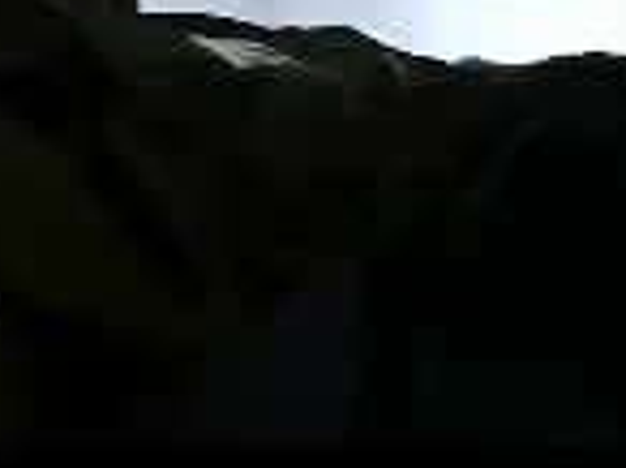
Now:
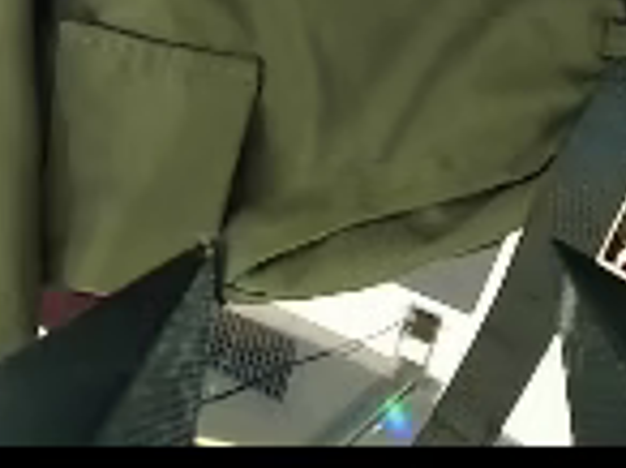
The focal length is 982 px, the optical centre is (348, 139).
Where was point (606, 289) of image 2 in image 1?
on the gripper
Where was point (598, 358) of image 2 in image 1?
on the gripper
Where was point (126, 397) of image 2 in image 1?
on the gripper
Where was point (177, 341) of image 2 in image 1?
on the gripper
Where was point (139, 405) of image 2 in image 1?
on the gripper
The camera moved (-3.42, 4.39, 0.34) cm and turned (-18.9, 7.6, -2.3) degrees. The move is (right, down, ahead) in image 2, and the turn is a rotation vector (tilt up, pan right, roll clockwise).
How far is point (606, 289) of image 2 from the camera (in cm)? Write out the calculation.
In image 1: it moves with the camera, so can't triangulate
Depth by eye ≈ 14.2 cm
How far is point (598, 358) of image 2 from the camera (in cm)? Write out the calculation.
In image 1: it moves with the camera, so can't triangulate
Depth by eye ≈ 13.8 cm
